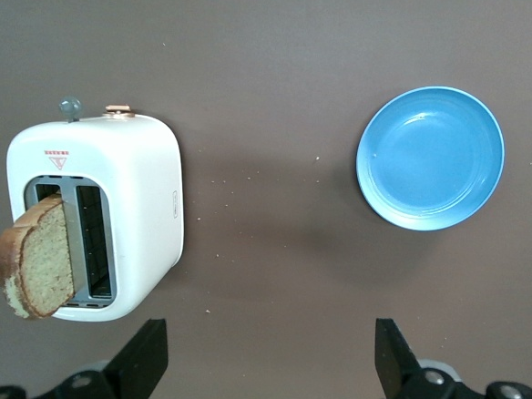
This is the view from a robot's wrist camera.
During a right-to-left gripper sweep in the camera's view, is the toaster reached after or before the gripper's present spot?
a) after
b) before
a) after
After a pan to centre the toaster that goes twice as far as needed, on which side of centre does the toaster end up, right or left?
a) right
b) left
a) right
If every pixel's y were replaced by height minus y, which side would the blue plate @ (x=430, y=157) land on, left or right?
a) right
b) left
a) right
